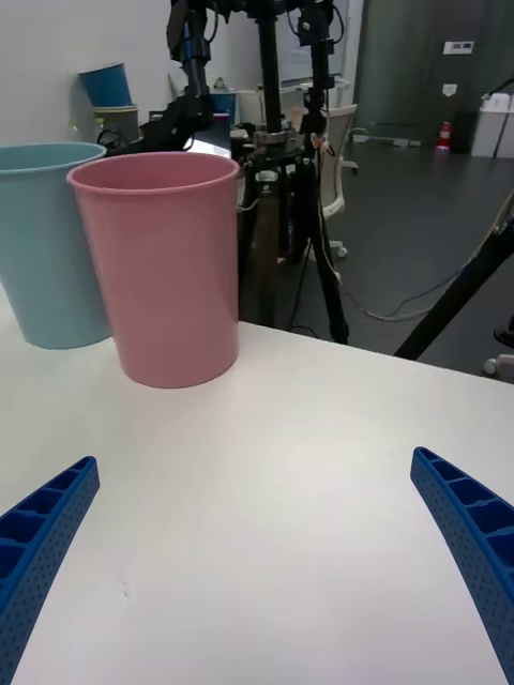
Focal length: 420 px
(1) Which of these is closer to the viewer: point [286, 70] or point [56, 113]?
Solution: Point [56, 113].
(2) Which of these is closer to the viewer: point [408, 116] or point [44, 430]?
Solution: Point [44, 430].
(3) Which of these is closer to the viewer: point [92, 453] or point [363, 80]?
Solution: Point [92, 453].
(4) Under 56 cm from the camera, point [217, 565]? Answer yes or no.
Solution: Yes.
